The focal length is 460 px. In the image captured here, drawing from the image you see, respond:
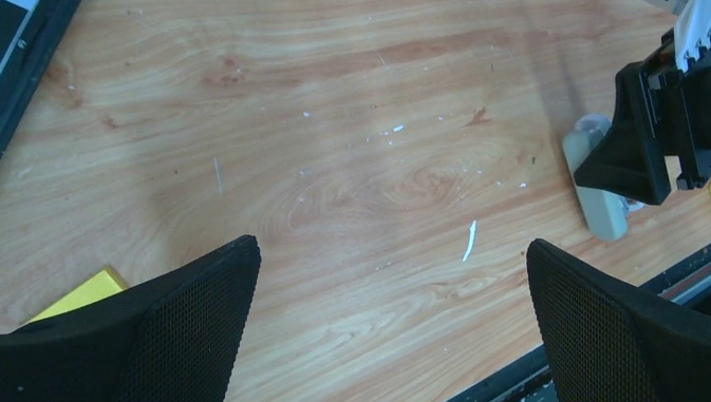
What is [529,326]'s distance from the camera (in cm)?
38.1

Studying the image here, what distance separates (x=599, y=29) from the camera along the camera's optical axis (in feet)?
1.376

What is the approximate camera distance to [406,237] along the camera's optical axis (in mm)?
340

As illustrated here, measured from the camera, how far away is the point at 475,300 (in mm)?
362

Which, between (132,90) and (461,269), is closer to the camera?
(132,90)

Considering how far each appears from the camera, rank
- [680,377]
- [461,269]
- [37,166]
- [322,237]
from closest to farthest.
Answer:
1. [680,377]
2. [37,166]
3. [322,237]
4. [461,269]

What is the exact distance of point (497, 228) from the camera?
37.0 cm

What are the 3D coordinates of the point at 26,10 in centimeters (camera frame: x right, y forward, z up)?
(-16.6, 24.0, 9.7)

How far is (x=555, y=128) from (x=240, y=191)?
27.7cm

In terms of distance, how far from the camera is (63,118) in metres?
0.264

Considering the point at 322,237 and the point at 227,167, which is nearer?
the point at 227,167

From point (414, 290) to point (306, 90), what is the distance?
16.5 centimetres

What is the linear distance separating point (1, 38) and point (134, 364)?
233 millimetres

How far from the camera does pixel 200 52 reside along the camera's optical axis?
290 millimetres

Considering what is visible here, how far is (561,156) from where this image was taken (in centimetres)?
39.8

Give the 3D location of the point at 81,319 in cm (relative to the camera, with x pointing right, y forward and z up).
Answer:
(-4.7, 8.3, -2.0)

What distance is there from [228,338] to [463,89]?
11.52 inches

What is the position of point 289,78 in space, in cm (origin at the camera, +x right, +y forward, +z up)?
(-4.4, 31.0, 8.3)

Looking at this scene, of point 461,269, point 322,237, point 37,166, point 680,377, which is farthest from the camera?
point 461,269

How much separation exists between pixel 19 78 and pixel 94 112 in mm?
38

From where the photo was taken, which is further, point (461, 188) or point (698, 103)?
point (461, 188)

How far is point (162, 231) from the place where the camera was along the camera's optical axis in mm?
281

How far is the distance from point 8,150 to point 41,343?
243mm
